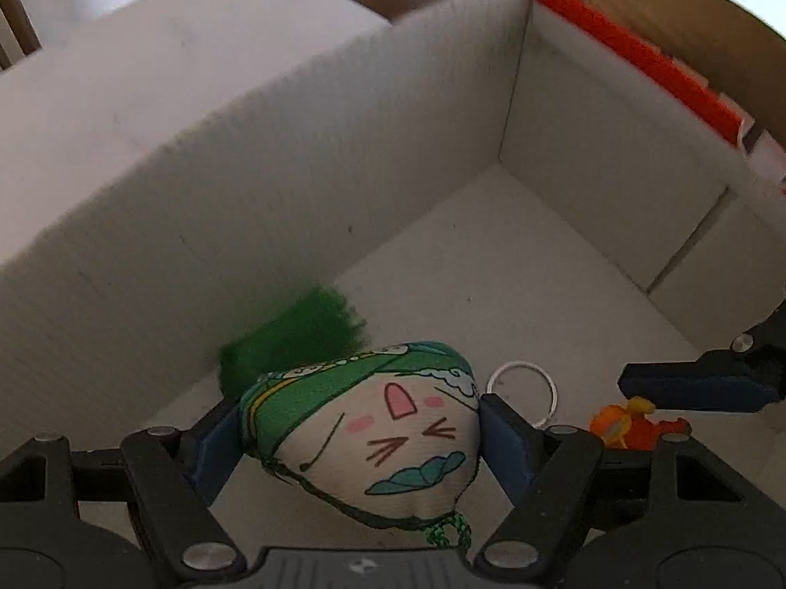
> If the toy were exchanged with the green tassel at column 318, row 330, would the toy have to travel leftward in the camera's view?
yes
> Suppose you skip the heart-shaped plush charm except when it is farther from the camera than the green tassel. Do you skip the heart-shaped plush charm?
yes
> Suppose a fan blew on the toy from the side that faces away from the centre of the picture. Which way would it get pushed, left or right?
left
> At a constant speed, which of the heart-shaped plush charm or the green tassel would the camera reach sooner if heading straight for it?
the heart-shaped plush charm
